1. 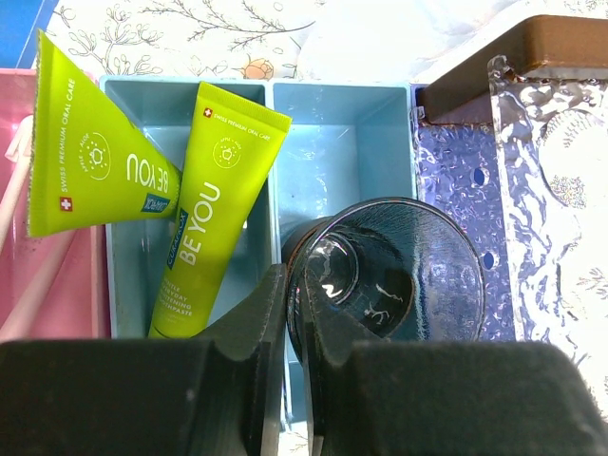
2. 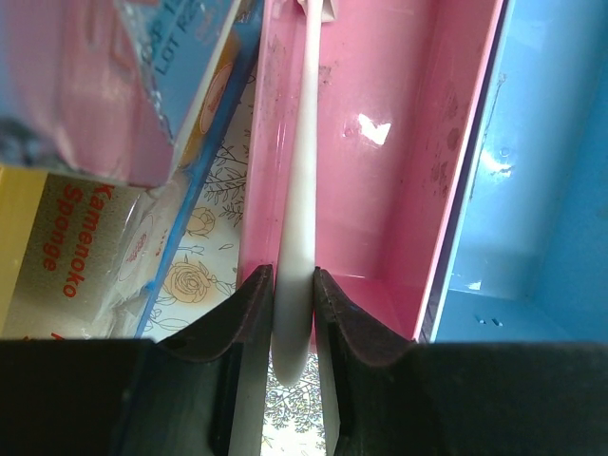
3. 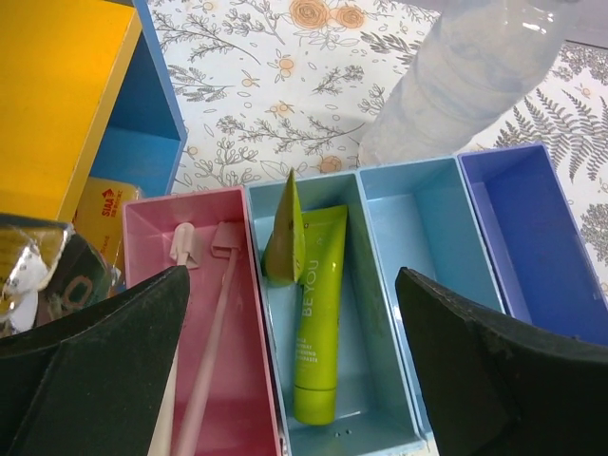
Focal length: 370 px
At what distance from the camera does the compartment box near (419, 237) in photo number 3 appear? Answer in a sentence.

The compartment box near (419, 237) in photo number 3 is at a depth of 31.2 cm.

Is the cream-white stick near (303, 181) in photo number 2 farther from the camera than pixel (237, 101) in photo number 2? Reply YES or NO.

NO

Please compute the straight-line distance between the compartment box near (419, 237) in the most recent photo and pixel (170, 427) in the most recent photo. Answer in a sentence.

The distance of the compartment box near (419, 237) in the most recent photo from pixel (170, 427) in the most recent photo is about 22.8 cm.

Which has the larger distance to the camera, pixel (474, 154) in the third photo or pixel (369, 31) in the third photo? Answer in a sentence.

Of pixel (474, 154) in the third photo and pixel (369, 31) in the third photo, the one with the larger depth is pixel (369, 31) in the third photo.

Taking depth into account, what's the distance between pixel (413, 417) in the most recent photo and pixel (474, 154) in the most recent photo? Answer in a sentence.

The estimated distance from pixel (474, 154) in the most recent photo to pixel (413, 417) in the most recent photo is 18.1 cm.

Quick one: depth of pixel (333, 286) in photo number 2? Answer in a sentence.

The picture puts pixel (333, 286) in photo number 2 at a depth of 12.0 cm.

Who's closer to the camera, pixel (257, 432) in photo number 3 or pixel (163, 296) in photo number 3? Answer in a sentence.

Of pixel (257, 432) in photo number 3 and pixel (163, 296) in photo number 3, the shallower in depth is pixel (163, 296) in photo number 3.

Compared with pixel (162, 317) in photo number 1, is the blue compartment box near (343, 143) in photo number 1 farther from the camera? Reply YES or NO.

YES

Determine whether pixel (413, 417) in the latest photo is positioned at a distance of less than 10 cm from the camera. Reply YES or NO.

NO

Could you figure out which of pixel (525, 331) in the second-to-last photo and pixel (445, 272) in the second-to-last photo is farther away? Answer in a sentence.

Of pixel (525, 331) in the second-to-last photo and pixel (445, 272) in the second-to-last photo, the one with the larger depth is pixel (525, 331) in the second-to-last photo.

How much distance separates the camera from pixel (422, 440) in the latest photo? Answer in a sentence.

The range from the camera to pixel (422, 440) in the latest photo is 20.3 cm.

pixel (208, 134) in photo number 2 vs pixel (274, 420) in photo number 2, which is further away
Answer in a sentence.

Depth comparison of pixel (208, 134) in photo number 2 and pixel (274, 420) in photo number 2: the farther is pixel (274, 420) in photo number 2.

